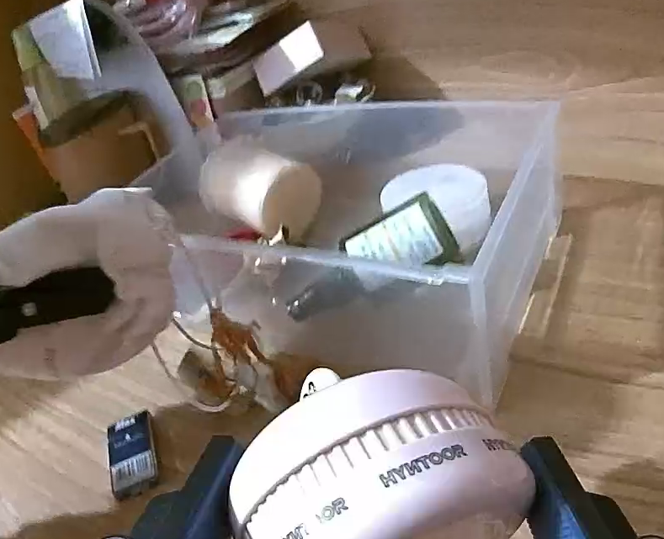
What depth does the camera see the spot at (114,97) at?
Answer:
42.3 cm.
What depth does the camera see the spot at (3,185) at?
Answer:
48.8 cm.
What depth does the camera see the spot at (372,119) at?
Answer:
33.2 cm.
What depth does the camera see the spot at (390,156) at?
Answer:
34.5 cm.
